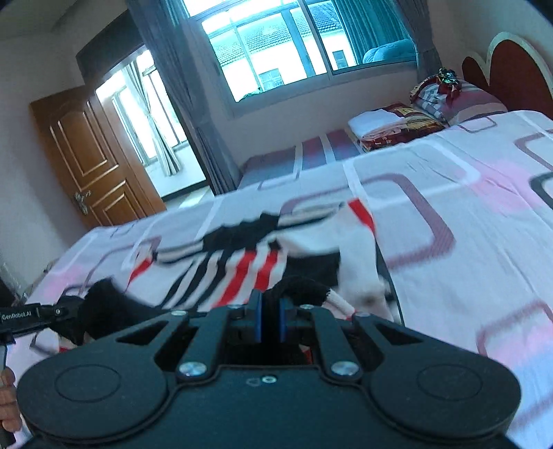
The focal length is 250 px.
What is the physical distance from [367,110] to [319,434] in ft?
6.758

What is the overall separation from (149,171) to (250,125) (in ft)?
8.155

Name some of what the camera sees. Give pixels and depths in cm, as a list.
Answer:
- striped shirt [241,262]: 36.1 cm
- bed [449,207]: 31.5 cm

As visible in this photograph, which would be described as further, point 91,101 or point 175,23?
point 91,101

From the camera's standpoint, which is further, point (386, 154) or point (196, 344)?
point (386, 154)

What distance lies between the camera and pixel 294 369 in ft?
0.187

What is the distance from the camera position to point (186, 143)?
3.504 metres

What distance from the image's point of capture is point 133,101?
311.7cm

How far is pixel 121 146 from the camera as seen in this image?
2109 millimetres

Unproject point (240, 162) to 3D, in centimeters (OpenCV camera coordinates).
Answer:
(-24.6, -58.8, 204.2)

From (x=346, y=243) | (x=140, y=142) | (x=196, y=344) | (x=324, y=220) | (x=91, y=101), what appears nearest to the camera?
(x=196, y=344)

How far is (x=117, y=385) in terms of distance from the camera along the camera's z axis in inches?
1.73

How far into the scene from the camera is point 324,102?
1731 mm

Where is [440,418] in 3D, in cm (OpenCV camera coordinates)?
(3.5, 3.8, 3.4)

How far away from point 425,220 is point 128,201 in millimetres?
2372

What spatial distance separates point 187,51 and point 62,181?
142.0 centimetres

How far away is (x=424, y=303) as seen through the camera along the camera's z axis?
22.2 centimetres

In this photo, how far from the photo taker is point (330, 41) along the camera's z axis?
2526mm
